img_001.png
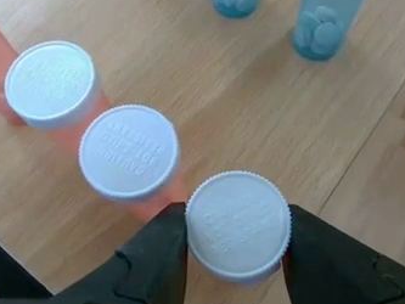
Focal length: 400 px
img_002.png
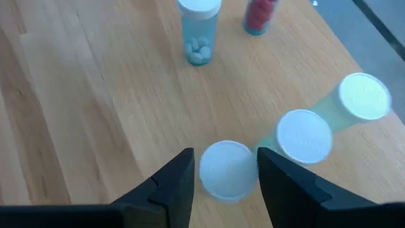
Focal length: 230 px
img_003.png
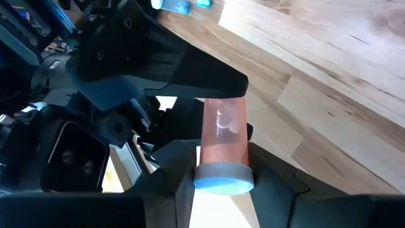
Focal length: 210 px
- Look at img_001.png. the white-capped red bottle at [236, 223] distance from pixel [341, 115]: 9.2 centimetres
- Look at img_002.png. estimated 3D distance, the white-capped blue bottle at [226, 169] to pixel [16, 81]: 37.5 centimetres
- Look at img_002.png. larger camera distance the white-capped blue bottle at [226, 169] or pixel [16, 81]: Pixel [16, 81]
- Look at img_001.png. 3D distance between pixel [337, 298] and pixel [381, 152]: 26.6 centimetres
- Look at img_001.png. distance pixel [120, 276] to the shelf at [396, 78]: 15.5 centimetres
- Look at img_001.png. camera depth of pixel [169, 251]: 7.6 centimetres
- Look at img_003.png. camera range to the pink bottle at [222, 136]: 9.4 centimetres
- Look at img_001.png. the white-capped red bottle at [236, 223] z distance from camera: 9.5 centimetres
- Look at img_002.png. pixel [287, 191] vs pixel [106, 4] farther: Pixel [106, 4]
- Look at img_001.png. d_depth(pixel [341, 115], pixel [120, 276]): 10.1 centimetres
